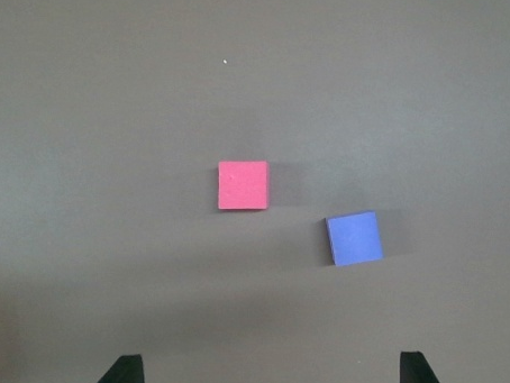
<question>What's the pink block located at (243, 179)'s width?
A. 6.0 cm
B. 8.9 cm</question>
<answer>A. 6.0 cm</answer>
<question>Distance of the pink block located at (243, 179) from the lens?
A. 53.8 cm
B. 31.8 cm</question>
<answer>A. 53.8 cm</answer>
